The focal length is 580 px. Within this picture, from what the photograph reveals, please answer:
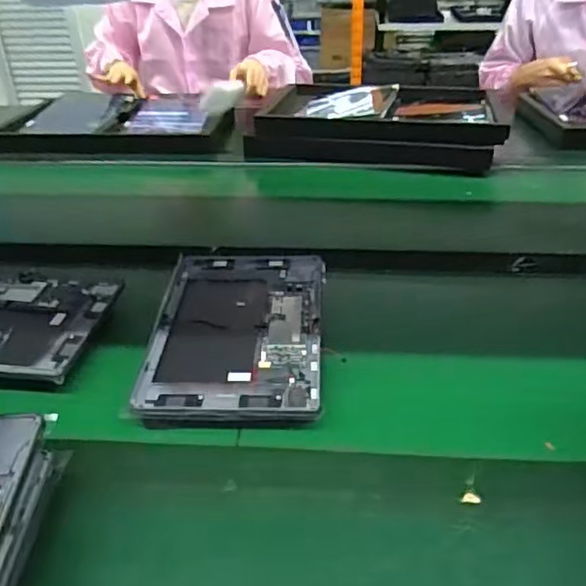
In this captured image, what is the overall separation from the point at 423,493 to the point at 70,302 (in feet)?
1.380

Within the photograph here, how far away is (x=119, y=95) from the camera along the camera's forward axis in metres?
1.314

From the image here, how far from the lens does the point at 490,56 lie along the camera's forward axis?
152.7 cm

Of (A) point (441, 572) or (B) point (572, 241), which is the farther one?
(B) point (572, 241)

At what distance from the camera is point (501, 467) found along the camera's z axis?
0.459 m

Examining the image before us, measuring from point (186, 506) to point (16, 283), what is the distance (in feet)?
1.253

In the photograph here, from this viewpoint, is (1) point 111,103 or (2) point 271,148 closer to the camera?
(2) point 271,148

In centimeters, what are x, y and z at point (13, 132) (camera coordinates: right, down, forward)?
(-54.5, -31.4, 114.2)

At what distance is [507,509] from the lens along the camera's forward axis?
0.433 metres

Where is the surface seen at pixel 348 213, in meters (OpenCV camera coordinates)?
(0.107, -0.153, 1.118)

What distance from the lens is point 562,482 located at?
44.5cm

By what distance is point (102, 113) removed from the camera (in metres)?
1.251

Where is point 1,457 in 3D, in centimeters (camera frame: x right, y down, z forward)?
(-18.8, 10.6, 37.6)

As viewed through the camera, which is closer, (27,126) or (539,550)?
(539,550)

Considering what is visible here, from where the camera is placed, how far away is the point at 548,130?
1084 mm

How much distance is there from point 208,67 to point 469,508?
47.76 inches

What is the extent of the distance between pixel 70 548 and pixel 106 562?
25mm

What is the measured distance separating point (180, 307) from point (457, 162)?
1.995 ft

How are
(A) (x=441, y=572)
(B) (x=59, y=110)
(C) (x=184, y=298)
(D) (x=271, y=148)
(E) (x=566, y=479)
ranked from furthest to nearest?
(B) (x=59, y=110) > (D) (x=271, y=148) > (C) (x=184, y=298) > (E) (x=566, y=479) > (A) (x=441, y=572)

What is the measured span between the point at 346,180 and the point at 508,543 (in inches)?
31.00

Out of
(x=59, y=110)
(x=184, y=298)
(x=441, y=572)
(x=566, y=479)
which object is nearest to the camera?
(x=441, y=572)

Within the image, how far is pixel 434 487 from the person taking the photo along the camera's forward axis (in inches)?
17.65

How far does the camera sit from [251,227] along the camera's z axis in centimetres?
112.2
